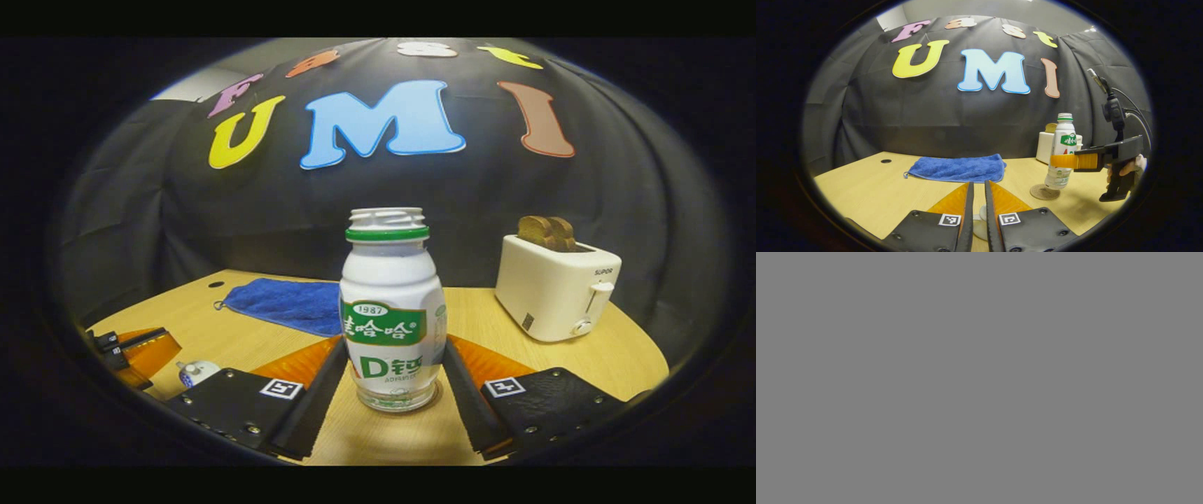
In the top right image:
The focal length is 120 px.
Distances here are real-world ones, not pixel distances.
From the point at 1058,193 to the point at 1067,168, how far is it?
0.421ft

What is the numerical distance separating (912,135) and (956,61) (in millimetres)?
532

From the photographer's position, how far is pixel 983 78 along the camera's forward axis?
1.950 feet

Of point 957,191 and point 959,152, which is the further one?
point 959,152

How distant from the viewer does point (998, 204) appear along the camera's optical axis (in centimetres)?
8.1

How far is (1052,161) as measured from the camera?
222 mm

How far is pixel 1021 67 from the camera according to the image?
61.3 centimetres

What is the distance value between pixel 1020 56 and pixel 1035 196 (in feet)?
2.69

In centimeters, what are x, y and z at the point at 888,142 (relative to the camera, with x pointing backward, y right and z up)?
(-55.0, -54.4, -10.2)

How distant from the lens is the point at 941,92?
1.874 feet

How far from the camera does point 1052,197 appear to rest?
0.736 ft

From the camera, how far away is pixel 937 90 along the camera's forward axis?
0.57m

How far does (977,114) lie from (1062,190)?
1.746 ft

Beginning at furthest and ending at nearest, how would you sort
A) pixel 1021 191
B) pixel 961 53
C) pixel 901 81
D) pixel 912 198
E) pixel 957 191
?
pixel 961 53 → pixel 901 81 → pixel 1021 191 → pixel 912 198 → pixel 957 191

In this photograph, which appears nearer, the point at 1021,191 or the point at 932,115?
the point at 1021,191

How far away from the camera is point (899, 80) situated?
0.52 meters

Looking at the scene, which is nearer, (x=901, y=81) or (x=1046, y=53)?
(x=901, y=81)

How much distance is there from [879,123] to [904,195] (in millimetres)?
543

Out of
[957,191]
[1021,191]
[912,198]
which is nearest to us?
[957,191]

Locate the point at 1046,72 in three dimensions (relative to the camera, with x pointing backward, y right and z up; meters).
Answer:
(-0.638, 0.455, 0.413)

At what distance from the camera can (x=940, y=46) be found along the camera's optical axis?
560 mm

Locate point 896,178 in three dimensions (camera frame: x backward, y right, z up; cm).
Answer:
(-30.5, -29.2, -20.3)

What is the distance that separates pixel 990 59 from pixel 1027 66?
0.793 feet
